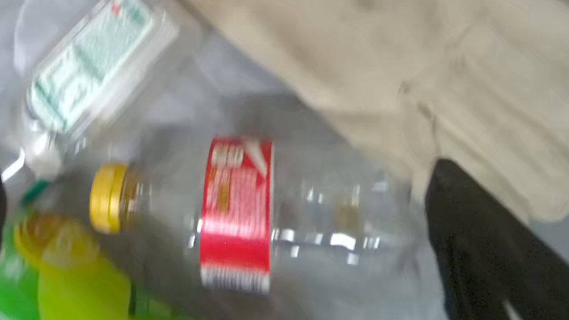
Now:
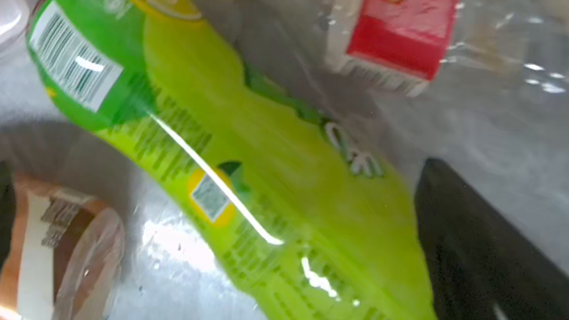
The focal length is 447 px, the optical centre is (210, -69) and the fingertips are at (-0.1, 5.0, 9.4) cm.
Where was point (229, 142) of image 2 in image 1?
out of view
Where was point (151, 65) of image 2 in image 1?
[44, 319]
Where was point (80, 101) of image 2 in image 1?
out of view
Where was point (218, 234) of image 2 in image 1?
out of view
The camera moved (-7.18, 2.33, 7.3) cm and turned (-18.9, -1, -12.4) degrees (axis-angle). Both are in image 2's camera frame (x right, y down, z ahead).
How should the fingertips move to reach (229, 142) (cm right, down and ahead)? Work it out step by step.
Match in image 1: out of view, so can't triangulate
Estimated depth ≈ 15.5 cm
Right of the camera ≈ 0.7 cm
Down from the camera ≈ 6.8 cm
Offset = (right, down, depth) − fingertips = (0.7, 6.8, 15.5) − (-0.1, 5.0, 9.4) = (0.8, 1.8, 6.1) cm
Would closing now pinch that exact spot? no
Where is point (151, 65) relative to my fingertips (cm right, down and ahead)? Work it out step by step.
Match in image 1: (44, 319)
Lens distortion: small
With the camera's turn undone = (44, 319) rotated by (18.9, 1, 12.4) degrees = (30, 78)
Disparity in x = 30 − 151 = -121 px
Pixels from centre = 30 − 210 = -180 px
Depth = (focal length × move right − pixels from centre × move ahead) / disparity = (447 × (-7.18) − (-180) × 7.3) / (-121) = (-3209.46 − (-1314)) / (-121) = -1895.46 / (-121) = 15.7 cm
Right of the camera ≈ -2.1 cm
Down from the camera ≈ 4.4 cm
Offset = (right, down, depth) − fingertips = (-2.1, 4.4, 15.7) − (-0.1, 5.0, 9.4) = (-2.0, -0.6, 6.3) cm
Would closing now pinch that exact spot? no
